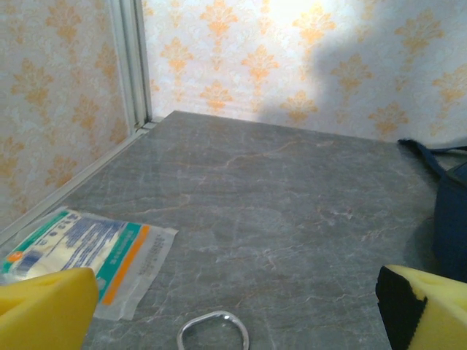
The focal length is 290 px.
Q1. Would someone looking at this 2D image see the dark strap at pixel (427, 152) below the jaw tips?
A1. nope

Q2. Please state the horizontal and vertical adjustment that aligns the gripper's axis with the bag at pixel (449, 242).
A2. right 179 mm and down 80 mm

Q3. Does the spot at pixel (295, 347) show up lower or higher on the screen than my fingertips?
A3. lower

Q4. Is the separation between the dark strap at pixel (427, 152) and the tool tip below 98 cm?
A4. yep

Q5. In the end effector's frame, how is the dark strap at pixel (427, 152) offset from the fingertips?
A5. right 278 mm, down 77 mm and forward 319 mm

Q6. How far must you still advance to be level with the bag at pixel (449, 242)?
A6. ~121 mm

